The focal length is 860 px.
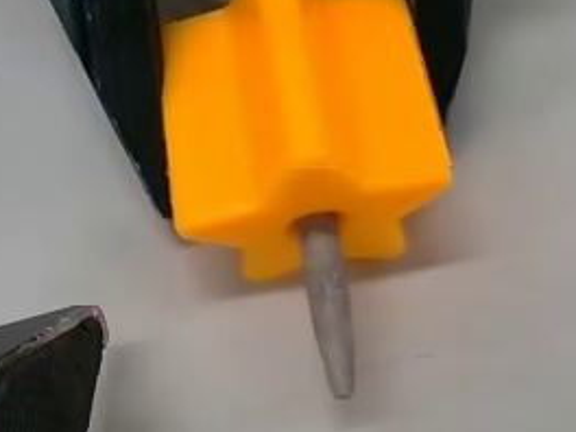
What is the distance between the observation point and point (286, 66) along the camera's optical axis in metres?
0.099

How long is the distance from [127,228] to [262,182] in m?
0.031

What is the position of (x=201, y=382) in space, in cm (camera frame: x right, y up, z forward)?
(-1.1, -2.1, 10.8)

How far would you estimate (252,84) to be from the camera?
101mm

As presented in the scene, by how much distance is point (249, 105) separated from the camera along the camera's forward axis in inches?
3.93

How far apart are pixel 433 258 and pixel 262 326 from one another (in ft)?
0.080

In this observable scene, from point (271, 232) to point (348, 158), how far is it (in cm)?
1.3

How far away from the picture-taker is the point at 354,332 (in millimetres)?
110

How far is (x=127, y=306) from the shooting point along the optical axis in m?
0.114

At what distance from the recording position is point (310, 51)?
0.100 meters

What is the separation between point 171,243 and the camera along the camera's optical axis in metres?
0.118

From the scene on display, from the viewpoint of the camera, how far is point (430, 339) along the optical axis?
0.358 feet

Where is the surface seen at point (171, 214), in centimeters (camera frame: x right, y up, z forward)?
(-1.5, 0.0, 11.3)

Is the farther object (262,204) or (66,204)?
(66,204)

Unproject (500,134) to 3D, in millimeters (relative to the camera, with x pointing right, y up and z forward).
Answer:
(30, 12, 121)

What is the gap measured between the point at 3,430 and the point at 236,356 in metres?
0.042

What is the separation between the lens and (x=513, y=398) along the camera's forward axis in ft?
0.344
